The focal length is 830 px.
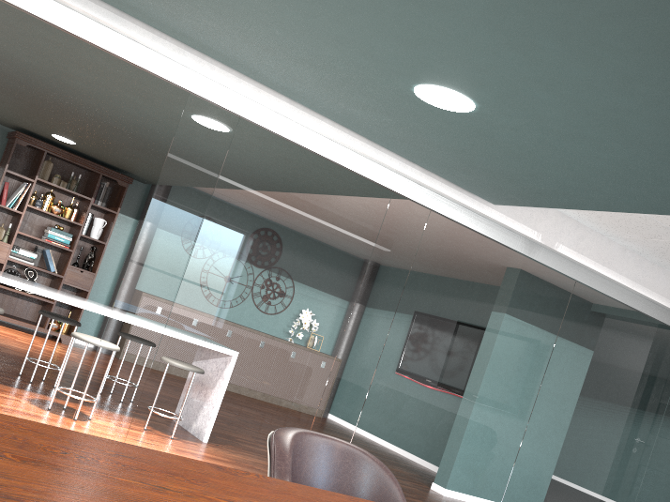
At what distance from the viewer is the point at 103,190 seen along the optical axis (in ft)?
30.1

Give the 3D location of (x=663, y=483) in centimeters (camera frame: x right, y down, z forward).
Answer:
(237, 168, 607)

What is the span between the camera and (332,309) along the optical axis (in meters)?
4.42

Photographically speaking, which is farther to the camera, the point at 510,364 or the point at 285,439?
the point at 510,364

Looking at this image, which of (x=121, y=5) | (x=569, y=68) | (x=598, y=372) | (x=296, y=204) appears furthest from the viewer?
(x=598, y=372)

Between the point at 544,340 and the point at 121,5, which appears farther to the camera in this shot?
the point at 544,340

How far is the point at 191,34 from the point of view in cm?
356

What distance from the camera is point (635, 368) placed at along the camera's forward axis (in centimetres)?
577

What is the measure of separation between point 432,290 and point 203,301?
1.41m

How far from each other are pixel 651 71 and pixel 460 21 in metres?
0.57

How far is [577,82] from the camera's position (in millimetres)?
2721

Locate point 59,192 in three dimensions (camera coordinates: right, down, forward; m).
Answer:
(-3.09, -0.65, 9.23)

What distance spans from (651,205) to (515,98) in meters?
1.09

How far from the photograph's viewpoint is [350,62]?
325cm

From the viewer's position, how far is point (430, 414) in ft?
15.9

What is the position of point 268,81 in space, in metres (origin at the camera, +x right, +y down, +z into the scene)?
(-0.31, -0.78, 3.87)

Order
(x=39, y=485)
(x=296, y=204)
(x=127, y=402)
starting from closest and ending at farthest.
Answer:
(x=39, y=485)
(x=127, y=402)
(x=296, y=204)

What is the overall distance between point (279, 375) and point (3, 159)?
5.81 m

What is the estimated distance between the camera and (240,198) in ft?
13.4

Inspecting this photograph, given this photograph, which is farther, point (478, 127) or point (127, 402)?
point (127, 402)

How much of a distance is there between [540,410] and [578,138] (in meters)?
2.57

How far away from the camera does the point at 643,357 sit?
580 cm

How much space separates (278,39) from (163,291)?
1.34 metres
